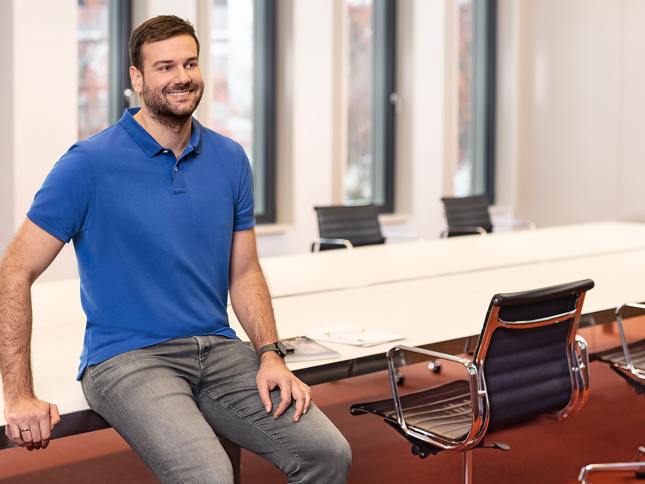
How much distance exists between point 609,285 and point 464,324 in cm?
104

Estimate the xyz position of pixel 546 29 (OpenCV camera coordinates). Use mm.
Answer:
(2320, -2200, 8077)

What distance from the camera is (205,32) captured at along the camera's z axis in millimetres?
5832

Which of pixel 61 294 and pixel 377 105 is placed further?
pixel 377 105

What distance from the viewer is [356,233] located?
4.89 m

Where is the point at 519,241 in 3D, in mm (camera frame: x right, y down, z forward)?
(1181, -4, 4692)

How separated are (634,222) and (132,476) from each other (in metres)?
6.02

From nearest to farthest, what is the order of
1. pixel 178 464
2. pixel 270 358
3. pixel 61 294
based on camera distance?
pixel 178 464 < pixel 270 358 < pixel 61 294

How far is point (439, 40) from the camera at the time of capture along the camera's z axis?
24.5 ft

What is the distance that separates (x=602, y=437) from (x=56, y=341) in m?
2.30

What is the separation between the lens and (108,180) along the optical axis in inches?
68.5

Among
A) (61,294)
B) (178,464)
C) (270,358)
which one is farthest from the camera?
(61,294)

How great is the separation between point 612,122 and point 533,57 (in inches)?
46.6

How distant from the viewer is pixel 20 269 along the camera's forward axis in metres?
1.65

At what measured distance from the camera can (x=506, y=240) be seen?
4737 mm

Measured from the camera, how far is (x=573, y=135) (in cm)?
791

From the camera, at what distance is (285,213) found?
665cm

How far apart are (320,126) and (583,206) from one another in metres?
2.98

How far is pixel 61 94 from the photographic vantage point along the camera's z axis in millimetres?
5038

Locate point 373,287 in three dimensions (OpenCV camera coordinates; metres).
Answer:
(0.21, 0.19, 3.22)

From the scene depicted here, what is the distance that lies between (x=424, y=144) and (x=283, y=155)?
1.56 m

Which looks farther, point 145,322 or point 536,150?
point 536,150
